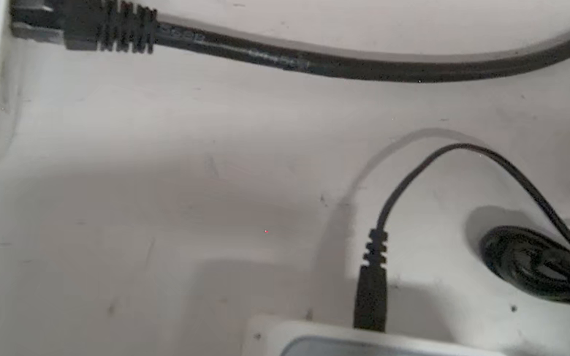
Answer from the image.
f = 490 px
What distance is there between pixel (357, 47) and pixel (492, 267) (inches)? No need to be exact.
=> Roughly 3 inches.
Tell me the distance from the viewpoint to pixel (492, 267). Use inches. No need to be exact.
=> Roughly 6 inches.
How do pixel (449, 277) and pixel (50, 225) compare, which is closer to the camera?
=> Pixel (50, 225).
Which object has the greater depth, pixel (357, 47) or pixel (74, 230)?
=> Pixel (357, 47).
